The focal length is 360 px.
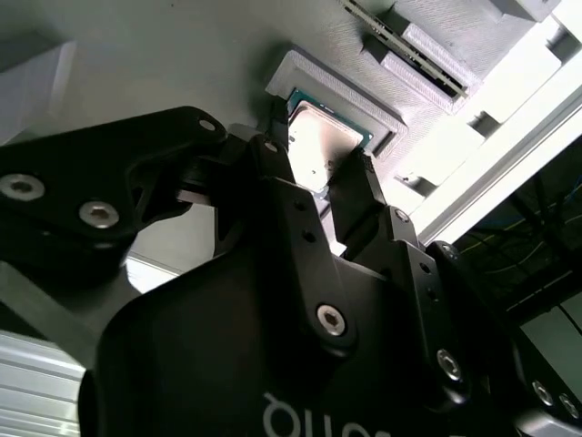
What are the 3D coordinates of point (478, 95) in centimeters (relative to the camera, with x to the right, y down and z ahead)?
(8.3, -5.4, 15.7)

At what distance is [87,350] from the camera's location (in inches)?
2.40

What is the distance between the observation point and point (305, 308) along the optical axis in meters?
0.068

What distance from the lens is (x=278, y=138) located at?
0.409ft

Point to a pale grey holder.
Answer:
(337, 86)

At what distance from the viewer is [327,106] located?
5.55 inches

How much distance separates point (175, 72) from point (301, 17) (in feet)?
0.170

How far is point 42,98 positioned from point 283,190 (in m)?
0.107

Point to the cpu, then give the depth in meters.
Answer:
[318, 146], 0.146 meters

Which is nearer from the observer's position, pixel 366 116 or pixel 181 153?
pixel 181 153

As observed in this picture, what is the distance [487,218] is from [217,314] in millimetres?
1339

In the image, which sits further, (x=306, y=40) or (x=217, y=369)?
(x=306, y=40)

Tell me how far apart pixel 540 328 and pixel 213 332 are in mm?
1351

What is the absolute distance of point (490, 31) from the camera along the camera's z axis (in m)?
0.134

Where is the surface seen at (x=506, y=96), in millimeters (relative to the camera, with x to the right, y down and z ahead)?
(96, -53, 158)

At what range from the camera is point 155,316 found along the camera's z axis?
0.205ft

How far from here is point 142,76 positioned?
5.50 inches

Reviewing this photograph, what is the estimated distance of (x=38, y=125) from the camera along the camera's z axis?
0.493 ft

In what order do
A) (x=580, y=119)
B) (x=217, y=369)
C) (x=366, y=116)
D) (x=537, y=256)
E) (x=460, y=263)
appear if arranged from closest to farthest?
(x=217, y=369)
(x=460, y=263)
(x=366, y=116)
(x=580, y=119)
(x=537, y=256)
